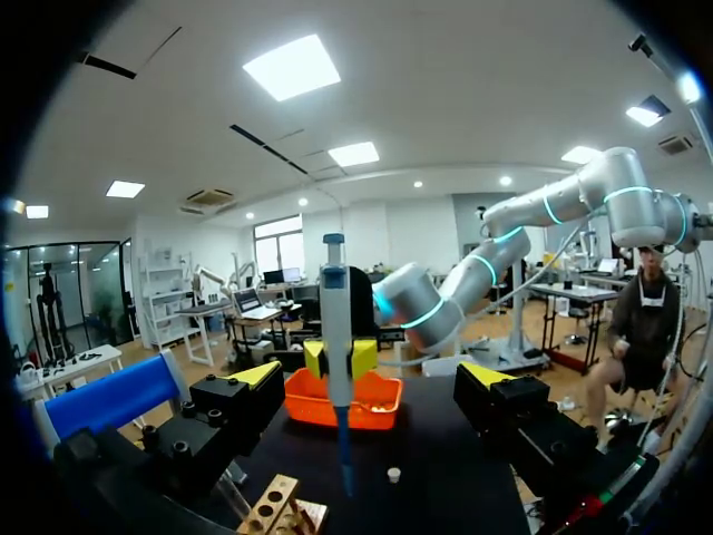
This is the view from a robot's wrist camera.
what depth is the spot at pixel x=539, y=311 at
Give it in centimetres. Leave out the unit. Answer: 349.6
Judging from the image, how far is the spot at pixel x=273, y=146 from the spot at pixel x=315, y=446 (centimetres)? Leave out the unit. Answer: 291.1
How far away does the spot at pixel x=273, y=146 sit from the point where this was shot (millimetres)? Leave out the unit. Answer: 2334
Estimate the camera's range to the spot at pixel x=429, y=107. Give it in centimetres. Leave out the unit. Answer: 188.8
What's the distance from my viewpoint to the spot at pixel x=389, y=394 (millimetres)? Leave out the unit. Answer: 579
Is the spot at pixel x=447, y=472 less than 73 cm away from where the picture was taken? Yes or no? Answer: Yes.
